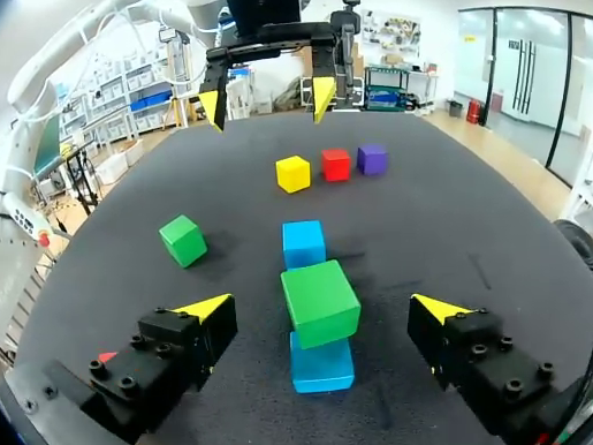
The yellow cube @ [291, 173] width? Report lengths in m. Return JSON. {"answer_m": 0.042}
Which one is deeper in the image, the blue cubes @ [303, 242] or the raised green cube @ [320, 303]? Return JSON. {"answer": "blue cubes"}
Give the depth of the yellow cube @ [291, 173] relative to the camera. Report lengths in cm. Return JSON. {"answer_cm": 27.5}
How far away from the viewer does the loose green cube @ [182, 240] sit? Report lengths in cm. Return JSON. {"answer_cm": 17.7}
